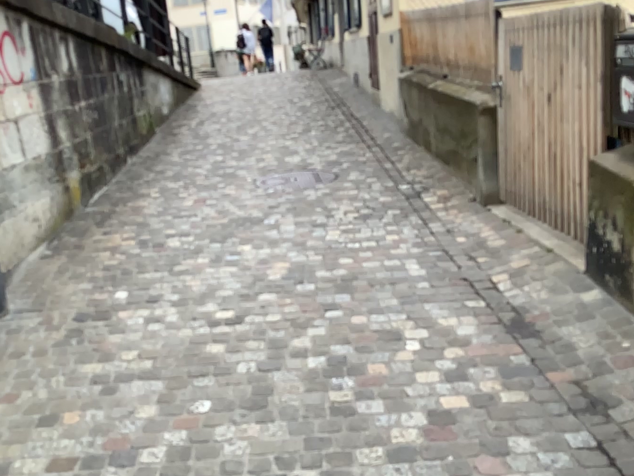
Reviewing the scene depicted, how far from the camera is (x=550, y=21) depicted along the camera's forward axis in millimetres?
3950

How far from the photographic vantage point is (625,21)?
320 centimetres

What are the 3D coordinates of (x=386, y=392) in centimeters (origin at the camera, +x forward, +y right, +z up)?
(283, 26, -59)

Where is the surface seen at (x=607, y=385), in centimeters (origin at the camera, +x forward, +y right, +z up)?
(275, 105, -54)

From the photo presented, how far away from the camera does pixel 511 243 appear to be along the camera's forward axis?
14.4 feet

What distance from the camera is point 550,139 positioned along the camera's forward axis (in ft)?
13.7

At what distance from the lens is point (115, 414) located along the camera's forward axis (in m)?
2.77

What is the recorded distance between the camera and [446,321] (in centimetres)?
342

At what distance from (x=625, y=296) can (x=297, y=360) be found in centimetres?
145

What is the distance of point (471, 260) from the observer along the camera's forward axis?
417cm

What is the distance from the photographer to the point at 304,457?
96.4 inches

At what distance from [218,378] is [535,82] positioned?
99.7 inches

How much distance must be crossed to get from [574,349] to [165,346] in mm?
1738

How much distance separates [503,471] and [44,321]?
2.41 m

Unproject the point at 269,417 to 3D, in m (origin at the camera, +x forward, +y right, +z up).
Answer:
(2.69, -0.18, -0.66)

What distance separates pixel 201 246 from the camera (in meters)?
4.73
